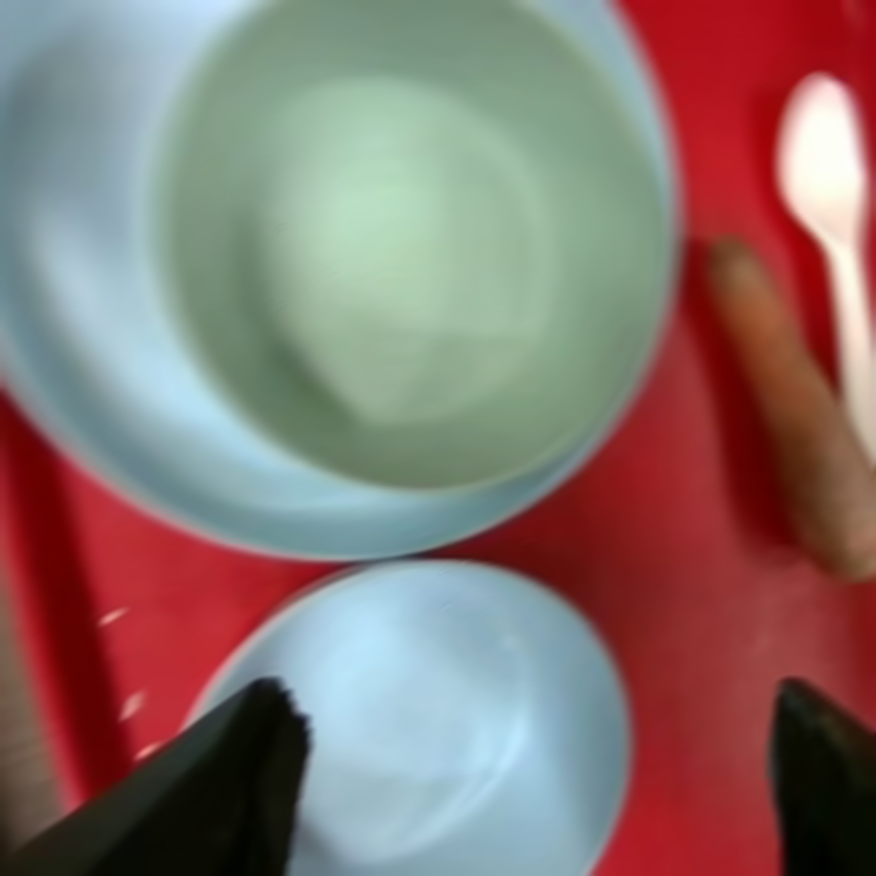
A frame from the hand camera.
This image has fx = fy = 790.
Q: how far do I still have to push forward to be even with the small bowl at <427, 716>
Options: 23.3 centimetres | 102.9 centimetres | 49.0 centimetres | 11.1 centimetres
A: 11.1 centimetres
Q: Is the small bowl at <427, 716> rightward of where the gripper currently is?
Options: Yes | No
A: No
